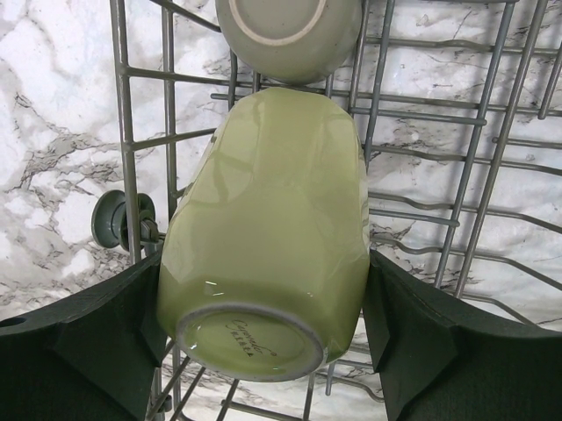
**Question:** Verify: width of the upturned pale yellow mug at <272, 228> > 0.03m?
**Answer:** Yes.

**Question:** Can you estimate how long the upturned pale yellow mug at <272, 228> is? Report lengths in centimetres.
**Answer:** 11.0cm or so.

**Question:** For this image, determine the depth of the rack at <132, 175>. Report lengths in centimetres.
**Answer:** Roughly 14.2cm.

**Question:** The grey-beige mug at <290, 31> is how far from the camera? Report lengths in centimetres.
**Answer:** The camera is 13.6cm from the grey-beige mug at <290, 31>.

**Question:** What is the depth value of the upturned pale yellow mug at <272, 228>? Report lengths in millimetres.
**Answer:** About 100mm from the camera.

